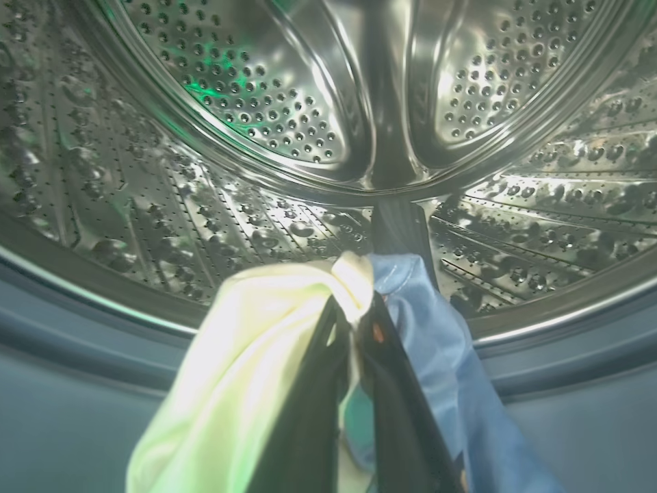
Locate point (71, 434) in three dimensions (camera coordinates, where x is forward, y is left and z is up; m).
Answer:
(0.135, 0.101, -0.074)

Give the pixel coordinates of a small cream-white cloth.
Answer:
(249,362)

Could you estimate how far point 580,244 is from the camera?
0.26 m

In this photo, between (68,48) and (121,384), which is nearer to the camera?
(121,384)

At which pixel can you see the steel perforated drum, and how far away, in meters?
[234, 82], 0.367 meters

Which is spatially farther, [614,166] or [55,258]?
[614,166]

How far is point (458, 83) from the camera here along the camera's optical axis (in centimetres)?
34.4

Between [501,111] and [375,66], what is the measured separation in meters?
0.15

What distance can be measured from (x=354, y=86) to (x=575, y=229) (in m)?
0.25

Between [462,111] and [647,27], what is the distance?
17.0cm

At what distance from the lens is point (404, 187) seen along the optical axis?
41.6 centimetres

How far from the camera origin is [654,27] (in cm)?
25.0

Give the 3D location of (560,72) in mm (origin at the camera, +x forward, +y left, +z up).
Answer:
(322, -236, 178)

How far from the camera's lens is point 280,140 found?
0.41m

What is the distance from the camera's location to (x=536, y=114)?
345mm

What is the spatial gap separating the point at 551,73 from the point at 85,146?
0.43 m

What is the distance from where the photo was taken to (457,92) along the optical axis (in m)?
0.35

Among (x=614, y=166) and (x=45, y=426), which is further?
(x=614, y=166)

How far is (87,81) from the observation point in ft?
1.01
